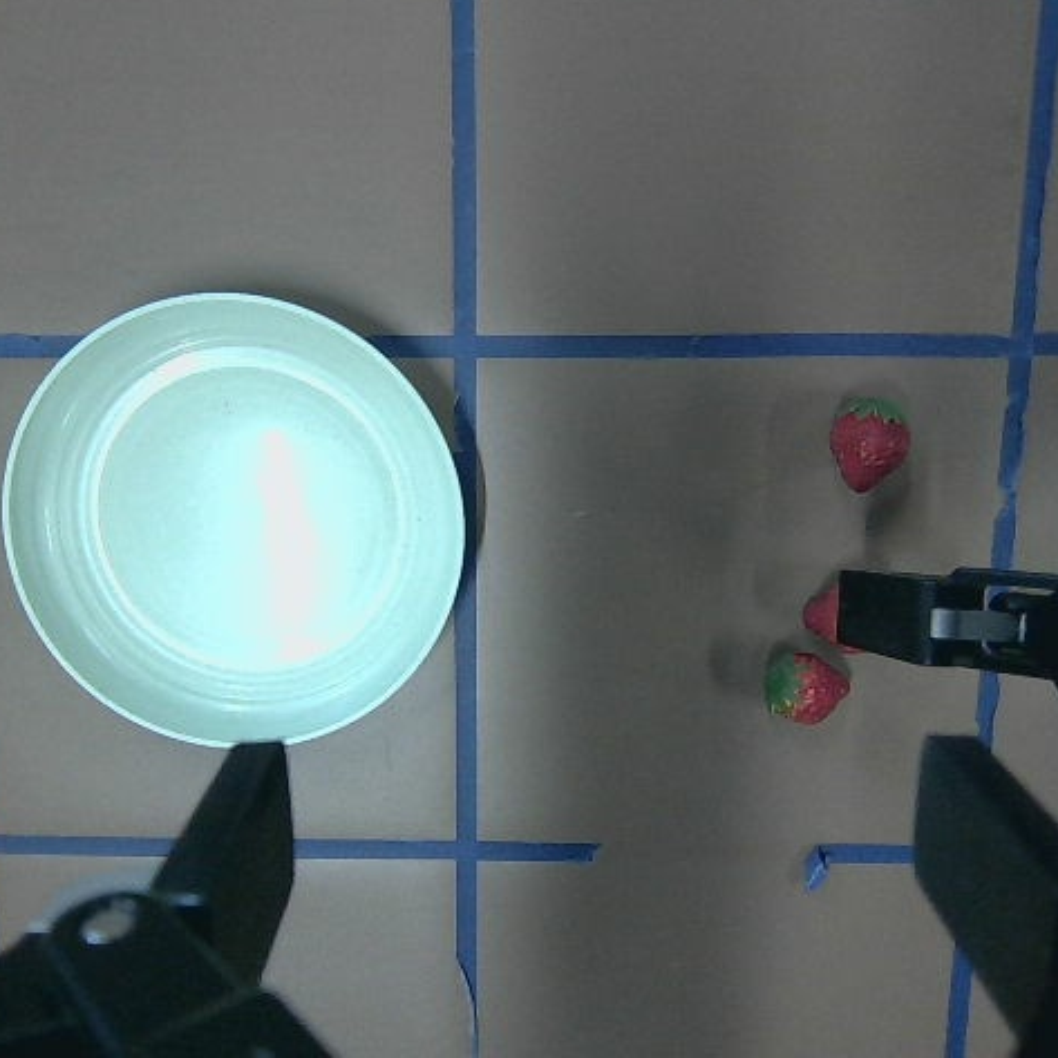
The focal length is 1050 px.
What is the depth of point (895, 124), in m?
0.432
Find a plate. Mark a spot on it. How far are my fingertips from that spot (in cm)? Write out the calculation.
Where the fingertips would meet: at (601, 771), depth ≈ 15.9 cm
Plate: at (231, 499), depth ≈ 46.3 cm
Forward = object depth - fingertip depth = 46.3 - 15.9 = 30.4 cm
Right of the fingertips ≈ -14.2 cm
Down from the fingertips ≈ -4.6 cm
Straight-line distance = √(forward² + right² + down²) = √(30.4² + (-14.2)² + (-4.6)²) = 33.9 cm
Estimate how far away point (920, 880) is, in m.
0.145
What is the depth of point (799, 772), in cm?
48.9
